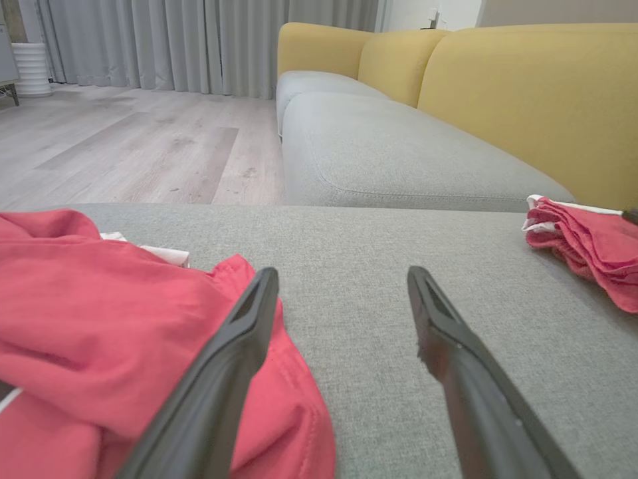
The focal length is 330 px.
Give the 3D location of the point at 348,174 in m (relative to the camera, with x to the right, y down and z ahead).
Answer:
(0.052, -0.113, 0.570)

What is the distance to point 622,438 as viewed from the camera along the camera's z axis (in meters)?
0.141

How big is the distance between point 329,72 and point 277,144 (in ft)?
3.261

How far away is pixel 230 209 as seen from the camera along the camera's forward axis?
0.354 m

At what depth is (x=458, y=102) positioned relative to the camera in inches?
45.67

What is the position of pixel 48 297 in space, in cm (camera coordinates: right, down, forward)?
(-11.1, 2.4, 13.6)

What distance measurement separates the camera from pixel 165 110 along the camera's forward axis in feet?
8.039

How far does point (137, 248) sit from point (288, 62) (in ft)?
8.825

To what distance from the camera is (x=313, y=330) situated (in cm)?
19.3

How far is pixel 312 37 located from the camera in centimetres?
242.5

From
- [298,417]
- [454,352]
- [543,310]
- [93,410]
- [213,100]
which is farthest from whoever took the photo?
[213,100]

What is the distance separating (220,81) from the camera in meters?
3.257

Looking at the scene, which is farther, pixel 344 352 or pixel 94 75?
pixel 94 75

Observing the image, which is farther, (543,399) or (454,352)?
(543,399)

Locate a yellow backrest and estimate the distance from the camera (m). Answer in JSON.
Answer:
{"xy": [581, 100], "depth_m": 0.669}

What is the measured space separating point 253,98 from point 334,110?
8.321ft

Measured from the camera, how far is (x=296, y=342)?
0.604ft

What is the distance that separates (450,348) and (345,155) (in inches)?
23.18
